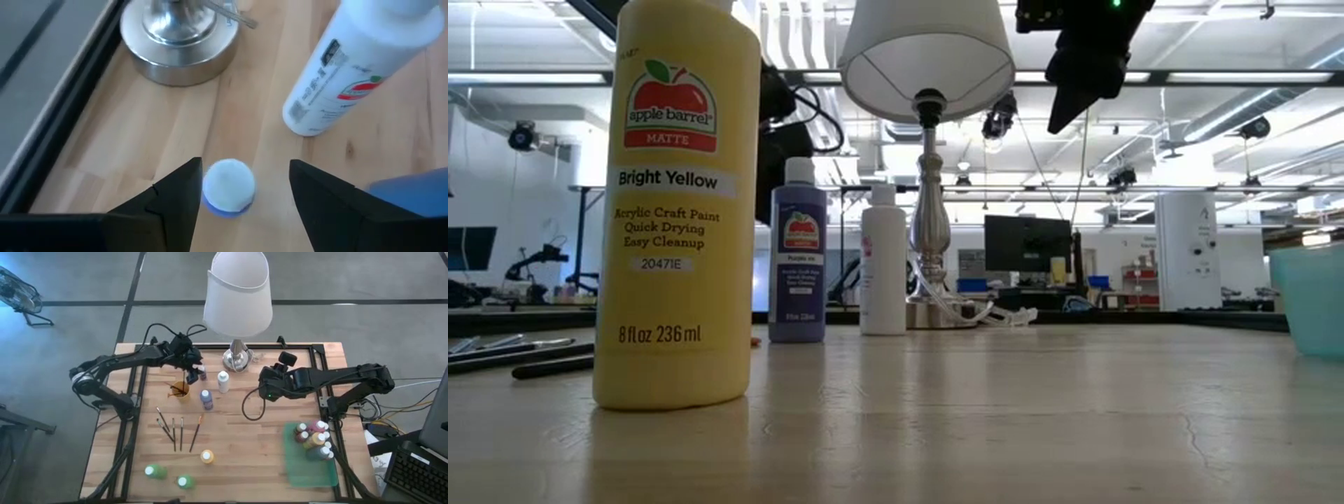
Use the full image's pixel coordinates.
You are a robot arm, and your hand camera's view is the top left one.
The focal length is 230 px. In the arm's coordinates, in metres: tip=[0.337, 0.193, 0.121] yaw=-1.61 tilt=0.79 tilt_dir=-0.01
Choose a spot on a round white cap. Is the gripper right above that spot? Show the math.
Round white cap: at (229, 185)
Spot straight below the gripper: (246, 172)
Offset right in the picture ≈ -0.009 m
Offset up in the picture ≈ -0.006 m
Picture right, in the arm's axes = (cos(yaw), sin(yaw)) = (cos(-1.61), sin(-1.61)) = (-0.039, -0.999)
Picture up, in the arm's axes = (-sin(yaw), cos(yaw)) = (0.999, -0.039)
Move = offset right × picture right + offset up × picture up = -0.009 × (-0.039, -0.999) + (-0.006) × (0.999, -0.039) = (-0.006, 0.009) m
Goal = tip + move = (0.337, 0.193) + (-0.006, 0.009) = (0.331, 0.202) m
Length of the move = √((-0.006)² + 0.009²) = 0.011 m
Lined up (within 0.02 m)? 0.011 < 0.02, so yes
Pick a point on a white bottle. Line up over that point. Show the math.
White bottle: at (357, 63)
Spot straight below the gripper: (246, 172)
Offset right in the picture ≈ 0.062 m
Offset up in the picture ≈ 0.054 m
Picture right, in the arm's axes = (cos(yaw), sin(yaw)) = (cos(-1.61), sin(-1.61)) = (-0.039, -0.999)
Picture up, in the arm's axes = (-sin(yaw), cos(yaw)) = (0.999, -0.039)
Move = offset right × picture right + offset up × picture up = 0.062 × (-0.039, -0.999) + 0.054 × (0.999, -0.039) = (0.052, -0.064) m
Goal = tip + move = (0.337, 0.193) + (0.052, -0.064) = (0.389, 0.129) m
Length of the move = √(0.052² + (-0.064)²) = 0.082 m
Lined up before the move (within 0.02 m)? 0.082 ≥ 0.02, so no
